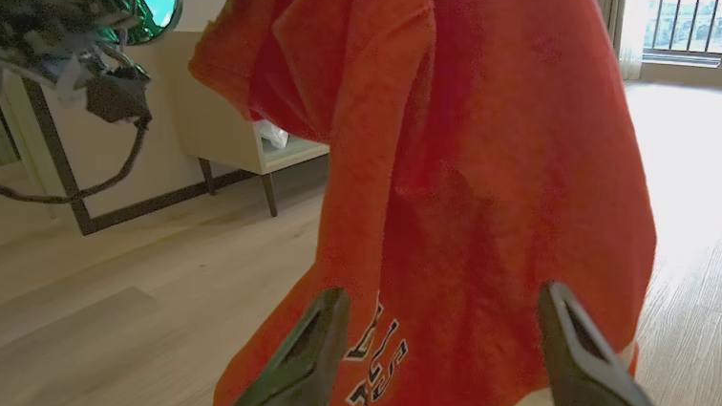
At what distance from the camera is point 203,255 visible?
4.196 ft

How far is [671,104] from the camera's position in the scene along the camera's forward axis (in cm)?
250.2

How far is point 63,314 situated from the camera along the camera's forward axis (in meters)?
1.09

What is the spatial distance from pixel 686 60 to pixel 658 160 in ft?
6.53

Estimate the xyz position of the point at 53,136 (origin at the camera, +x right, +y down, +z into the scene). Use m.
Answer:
(-0.825, -0.178, 1.434)

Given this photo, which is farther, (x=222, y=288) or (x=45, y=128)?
(x=45, y=128)

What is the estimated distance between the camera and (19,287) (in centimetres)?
123.0

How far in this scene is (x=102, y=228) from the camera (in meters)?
1.50

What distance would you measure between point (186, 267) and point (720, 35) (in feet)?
11.76

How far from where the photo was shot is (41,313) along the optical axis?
1.11 meters

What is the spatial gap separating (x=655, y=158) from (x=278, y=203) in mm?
1411

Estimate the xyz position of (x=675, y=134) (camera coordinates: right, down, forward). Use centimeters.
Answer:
(141.9, -31.5, 198.1)

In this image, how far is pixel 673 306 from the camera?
89.4cm

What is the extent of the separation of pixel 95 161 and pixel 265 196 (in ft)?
1.58

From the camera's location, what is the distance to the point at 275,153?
4.750 ft

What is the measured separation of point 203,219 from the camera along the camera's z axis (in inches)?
58.67

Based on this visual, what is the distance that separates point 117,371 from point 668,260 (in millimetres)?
1190

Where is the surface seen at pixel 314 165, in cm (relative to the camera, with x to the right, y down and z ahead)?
(-16.6, -13.3, 183.4)

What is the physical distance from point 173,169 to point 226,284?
66.9cm
